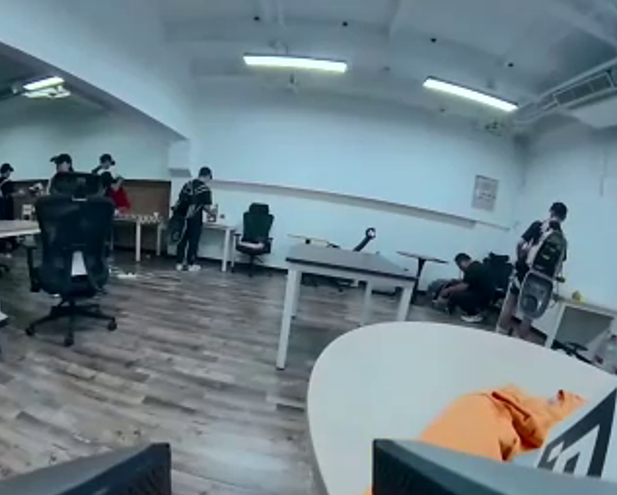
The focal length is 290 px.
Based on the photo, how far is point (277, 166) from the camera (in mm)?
4862

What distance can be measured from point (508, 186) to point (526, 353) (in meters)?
5.115

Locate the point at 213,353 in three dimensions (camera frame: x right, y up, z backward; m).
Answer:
(-0.652, -0.723, -1.854)

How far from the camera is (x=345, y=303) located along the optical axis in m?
3.832

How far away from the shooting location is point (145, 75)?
3153mm

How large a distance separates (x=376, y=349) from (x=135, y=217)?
4.961 m

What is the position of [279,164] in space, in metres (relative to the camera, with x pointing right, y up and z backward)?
(-0.463, 1.376, -4.858)

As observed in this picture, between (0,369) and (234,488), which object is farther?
(0,369)

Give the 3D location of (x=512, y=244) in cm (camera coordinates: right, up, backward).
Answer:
(350.6, 15.4, -466.7)

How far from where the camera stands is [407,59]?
351.9 cm

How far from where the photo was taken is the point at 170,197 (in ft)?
15.937

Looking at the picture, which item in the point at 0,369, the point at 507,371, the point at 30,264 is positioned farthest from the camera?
the point at 30,264

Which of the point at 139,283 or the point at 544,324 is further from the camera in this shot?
the point at 544,324

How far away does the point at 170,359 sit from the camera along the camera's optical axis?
1655 millimetres

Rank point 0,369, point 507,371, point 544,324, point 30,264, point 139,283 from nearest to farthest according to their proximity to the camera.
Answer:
point 507,371 < point 0,369 < point 30,264 < point 139,283 < point 544,324

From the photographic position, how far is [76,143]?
4.719m

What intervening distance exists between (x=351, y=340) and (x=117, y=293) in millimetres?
2965

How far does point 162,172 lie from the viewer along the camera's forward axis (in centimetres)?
480.4

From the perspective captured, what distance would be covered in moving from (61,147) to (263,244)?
4687 mm

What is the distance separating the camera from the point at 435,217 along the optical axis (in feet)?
15.912

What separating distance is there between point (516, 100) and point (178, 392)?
4.998 meters

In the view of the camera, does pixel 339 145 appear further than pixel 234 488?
Yes

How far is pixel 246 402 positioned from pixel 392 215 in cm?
411.8
